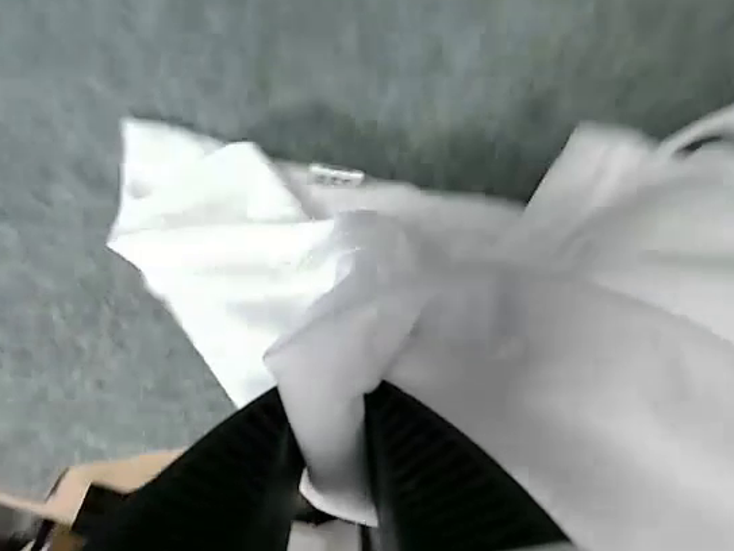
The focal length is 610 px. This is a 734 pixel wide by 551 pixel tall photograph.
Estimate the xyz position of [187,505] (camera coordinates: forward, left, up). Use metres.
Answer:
(0.090, 0.026, -0.034)

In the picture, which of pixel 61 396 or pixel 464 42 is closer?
pixel 464 42

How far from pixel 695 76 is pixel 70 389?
22.4 cm

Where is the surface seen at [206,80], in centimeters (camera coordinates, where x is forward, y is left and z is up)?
(15.8, 4.1, 5.0)

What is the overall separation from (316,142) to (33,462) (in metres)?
0.190

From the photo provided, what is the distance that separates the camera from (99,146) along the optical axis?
17.0 cm

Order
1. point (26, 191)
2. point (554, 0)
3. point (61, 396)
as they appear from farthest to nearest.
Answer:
point (61, 396), point (26, 191), point (554, 0)

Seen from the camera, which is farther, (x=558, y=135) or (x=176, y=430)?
(x=176, y=430)

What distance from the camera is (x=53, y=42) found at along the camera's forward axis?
15.4 cm

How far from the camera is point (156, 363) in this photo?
0.715ft

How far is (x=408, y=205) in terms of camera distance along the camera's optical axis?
166 millimetres

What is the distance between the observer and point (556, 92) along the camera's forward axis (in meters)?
0.158

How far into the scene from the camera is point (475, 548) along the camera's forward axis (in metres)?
0.082

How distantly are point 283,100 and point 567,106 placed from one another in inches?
2.87

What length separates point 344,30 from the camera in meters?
0.151

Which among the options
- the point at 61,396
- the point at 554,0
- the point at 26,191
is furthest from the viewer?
the point at 61,396

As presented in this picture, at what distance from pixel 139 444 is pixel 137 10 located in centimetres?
16.4

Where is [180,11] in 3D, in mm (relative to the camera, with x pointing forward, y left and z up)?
(149, 45, 63)

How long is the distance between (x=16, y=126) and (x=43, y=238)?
3.6 centimetres

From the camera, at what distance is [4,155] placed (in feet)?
0.566

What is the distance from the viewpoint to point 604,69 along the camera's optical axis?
6.07 inches

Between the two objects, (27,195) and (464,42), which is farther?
(27,195)

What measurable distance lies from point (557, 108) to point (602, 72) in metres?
0.013
